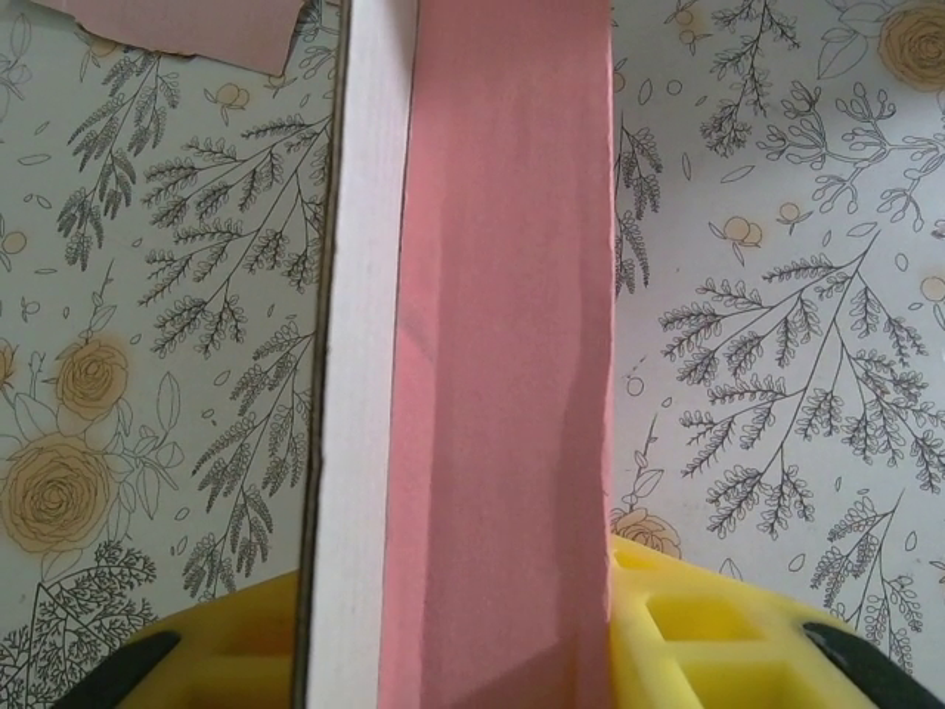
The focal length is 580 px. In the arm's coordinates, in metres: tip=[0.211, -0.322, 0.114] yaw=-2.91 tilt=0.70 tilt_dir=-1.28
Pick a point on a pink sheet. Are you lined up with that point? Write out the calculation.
Pink sheet: pixel (499, 446)
Where the gripper would land if lowered straight down: (488, 566)
Error right in the picture ~ 0.003 m
Error up in the picture ~ 0.017 m
Picture right, in the arm's axes = (cos(yaw), sin(yaw)) = (cos(-2.91), sin(-2.91)) = (-0.973, -0.230)
Picture up, in the arm's axes = (-sin(yaw), cos(yaw)) = (0.230, -0.973)
Move = error right * picture right + error up * picture up = 0.003 * (-0.973, -0.230) + 0.017 * (0.230, -0.973) = (0.001, -0.017) m
Goal = tip + move = (0.211, -0.322) + (0.001, -0.017) = (0.212, -0.339) m
Length of the move = sqrt(0.001**2 + (-0.017)**2) = 0.017 m
Lined up (within 0.02 m)? 0.017 < 0.02, so yes
